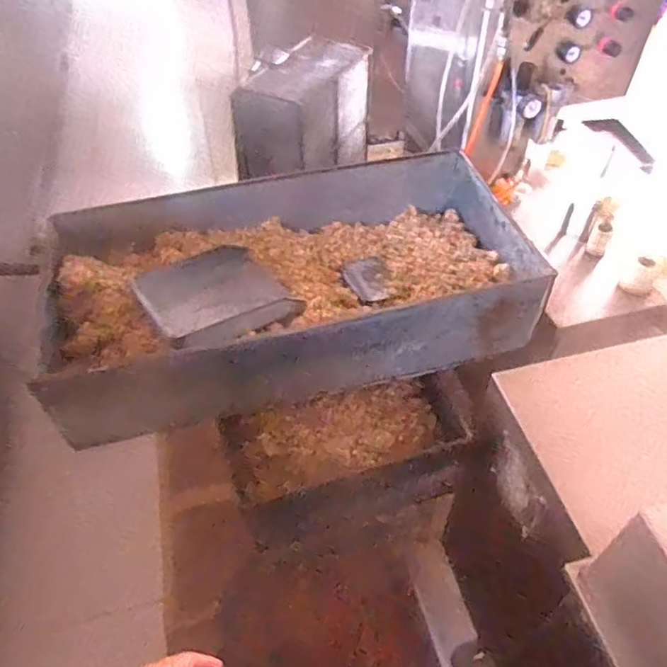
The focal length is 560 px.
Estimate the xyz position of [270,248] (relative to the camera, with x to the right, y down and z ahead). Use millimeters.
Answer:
(-143, -193, 1281)

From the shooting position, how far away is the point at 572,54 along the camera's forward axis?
53.97 inches

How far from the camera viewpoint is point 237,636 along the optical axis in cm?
136.8

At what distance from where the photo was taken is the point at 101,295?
1087 mm

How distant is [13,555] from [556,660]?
1.278 metres

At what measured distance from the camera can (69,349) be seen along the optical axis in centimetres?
104.5

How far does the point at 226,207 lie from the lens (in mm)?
1422

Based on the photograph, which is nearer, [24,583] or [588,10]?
[588,10]

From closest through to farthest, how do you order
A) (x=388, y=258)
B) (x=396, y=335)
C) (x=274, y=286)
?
1. (x=396, y=335)
2. (x=274, y=286)
3. (x=388, y=258)

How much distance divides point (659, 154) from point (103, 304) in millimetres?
2367

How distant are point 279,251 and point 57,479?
2.854ft

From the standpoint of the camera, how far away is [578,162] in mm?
1707

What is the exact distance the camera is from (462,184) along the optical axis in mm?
1330

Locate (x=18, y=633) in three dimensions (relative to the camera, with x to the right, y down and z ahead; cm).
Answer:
(-79.5, 75.7, 141.5)

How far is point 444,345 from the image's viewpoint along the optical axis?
106.7cm

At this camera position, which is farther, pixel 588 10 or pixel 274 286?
pixel 588 10

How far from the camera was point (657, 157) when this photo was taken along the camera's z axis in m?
2.362

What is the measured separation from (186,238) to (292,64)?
1.077 m

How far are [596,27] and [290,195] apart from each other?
837 millimetres

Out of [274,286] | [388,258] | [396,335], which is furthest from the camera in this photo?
[388,258]

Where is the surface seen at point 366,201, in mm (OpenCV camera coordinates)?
(88, -352, 1494)

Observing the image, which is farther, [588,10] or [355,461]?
[588,10]

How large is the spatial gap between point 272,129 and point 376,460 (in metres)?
1.521
